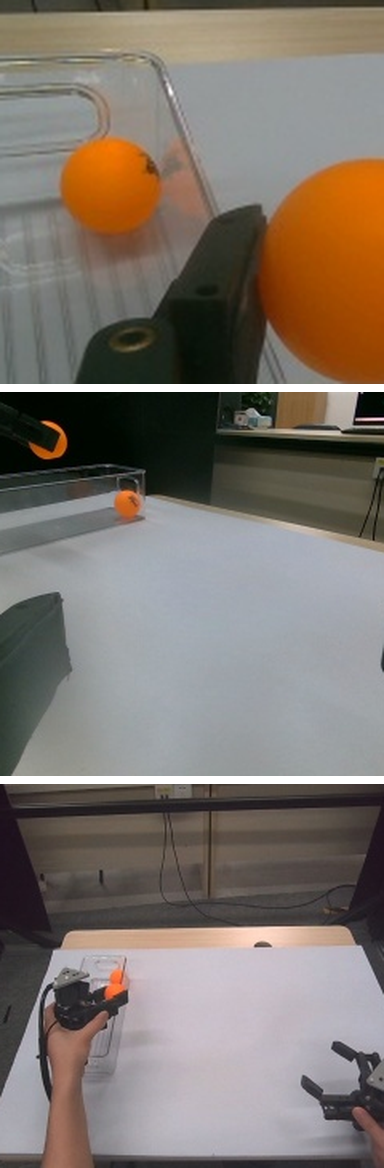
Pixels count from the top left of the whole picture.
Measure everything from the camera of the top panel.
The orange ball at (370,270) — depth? 6.8 cm.
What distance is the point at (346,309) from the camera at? 7.2 cm.
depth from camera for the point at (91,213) 23.1 cm.
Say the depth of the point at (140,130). 24.9 cm.
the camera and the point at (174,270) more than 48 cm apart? No.
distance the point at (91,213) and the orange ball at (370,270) 17.5 cm.
